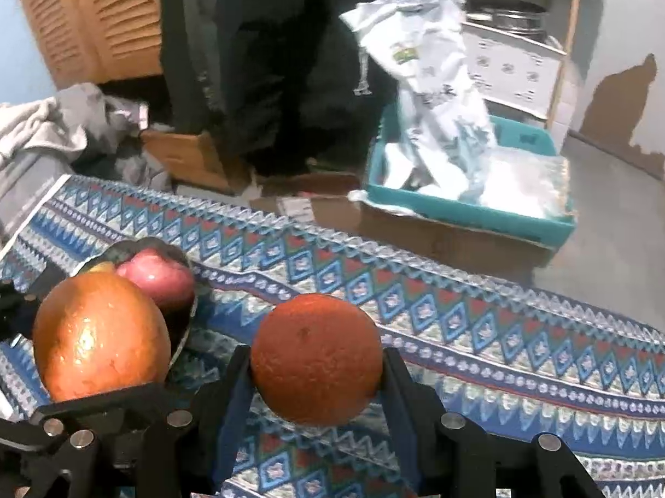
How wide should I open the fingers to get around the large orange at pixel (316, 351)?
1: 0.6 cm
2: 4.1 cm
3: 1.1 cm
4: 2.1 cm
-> 2
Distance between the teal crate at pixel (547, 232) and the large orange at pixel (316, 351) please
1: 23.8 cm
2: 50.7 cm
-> 2
